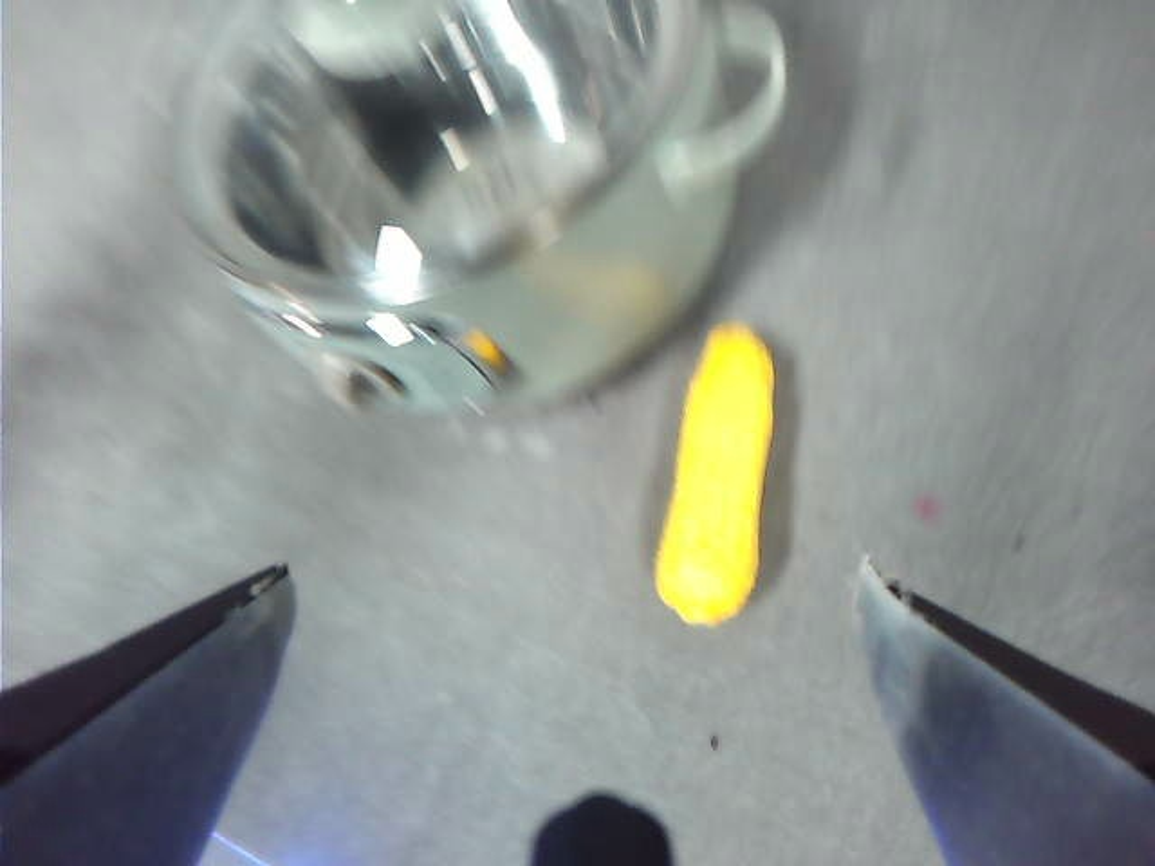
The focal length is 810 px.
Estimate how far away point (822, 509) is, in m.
0.359
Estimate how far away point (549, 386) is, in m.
0.371
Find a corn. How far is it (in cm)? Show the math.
Pixel: (720, 471)
Opposite edges: (696, 625), (746, 325)
Size in pixels = sqrt((746 - 696)^2 + (625 - 325)^2) = 304 px
Actual size: about 14.3 cm
Distance = focal length * actual size / size in pixels = 810 * 14.3 / 304 = 38.1 cm
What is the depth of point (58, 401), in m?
0.502
